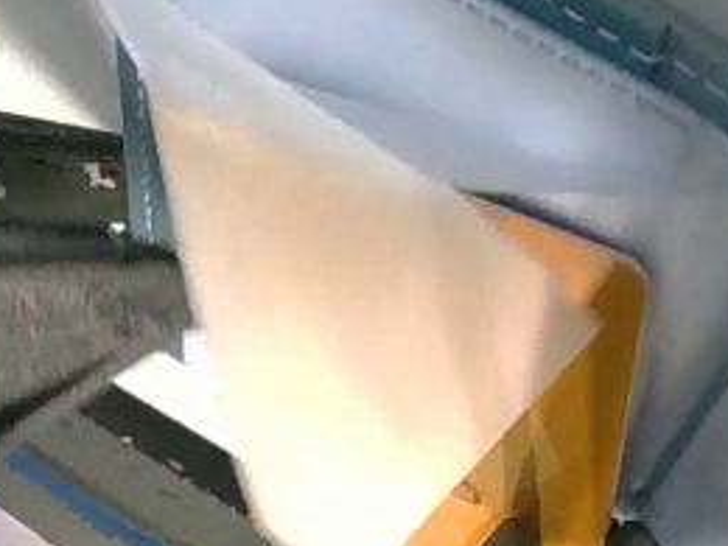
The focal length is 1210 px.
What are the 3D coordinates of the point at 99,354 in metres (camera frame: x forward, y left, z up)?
(0.147, 0.030, -0.010)

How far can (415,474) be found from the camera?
0.438 ft

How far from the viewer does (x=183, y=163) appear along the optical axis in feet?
0.420

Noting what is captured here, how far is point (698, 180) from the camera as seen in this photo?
9.1 centimetres

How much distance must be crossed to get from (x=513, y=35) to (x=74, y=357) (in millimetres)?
73

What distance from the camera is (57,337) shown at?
0.143 metres

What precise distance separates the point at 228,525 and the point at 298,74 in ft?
0.531

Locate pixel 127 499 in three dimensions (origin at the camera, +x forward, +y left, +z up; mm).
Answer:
(301, 56, -55)

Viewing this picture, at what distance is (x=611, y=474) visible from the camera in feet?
0.390

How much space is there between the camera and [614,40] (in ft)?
0.298

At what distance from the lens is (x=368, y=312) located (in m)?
0.122

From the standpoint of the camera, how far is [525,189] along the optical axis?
0.339 feet

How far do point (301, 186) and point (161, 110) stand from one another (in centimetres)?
1.8

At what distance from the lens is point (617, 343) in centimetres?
10.7

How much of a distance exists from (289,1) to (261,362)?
0.045 m

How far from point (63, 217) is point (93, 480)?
0.511ft

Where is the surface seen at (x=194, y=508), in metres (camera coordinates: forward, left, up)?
(0.269, 0.036, -0.052)

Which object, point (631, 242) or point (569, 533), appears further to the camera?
point (569, 533)

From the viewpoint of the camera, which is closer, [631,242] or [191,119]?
[631,242]

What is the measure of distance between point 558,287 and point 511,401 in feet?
0.057

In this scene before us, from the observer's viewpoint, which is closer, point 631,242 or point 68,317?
point 631,242
